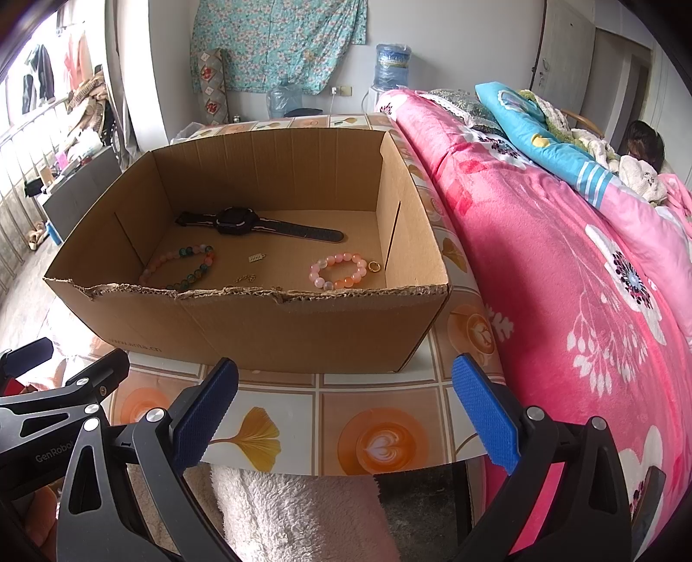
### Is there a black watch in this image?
Yep

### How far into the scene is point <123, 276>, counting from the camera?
22.9 cm

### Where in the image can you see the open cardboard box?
<268, 333>

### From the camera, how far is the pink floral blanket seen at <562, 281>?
22.8 cm

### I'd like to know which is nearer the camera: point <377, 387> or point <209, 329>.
Point <209, 329>

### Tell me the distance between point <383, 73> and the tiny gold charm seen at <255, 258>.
198.7 cm

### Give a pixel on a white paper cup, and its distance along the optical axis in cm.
Not in the image

